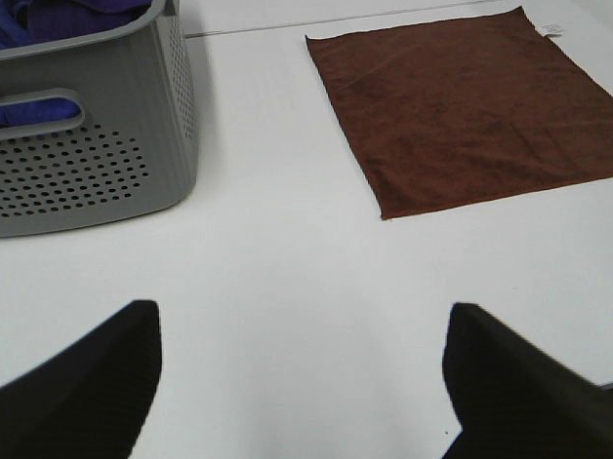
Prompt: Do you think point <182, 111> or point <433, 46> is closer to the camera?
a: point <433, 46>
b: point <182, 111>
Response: b

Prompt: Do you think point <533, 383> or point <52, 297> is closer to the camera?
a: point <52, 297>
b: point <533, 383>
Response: b

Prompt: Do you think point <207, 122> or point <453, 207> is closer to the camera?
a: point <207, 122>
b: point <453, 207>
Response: b

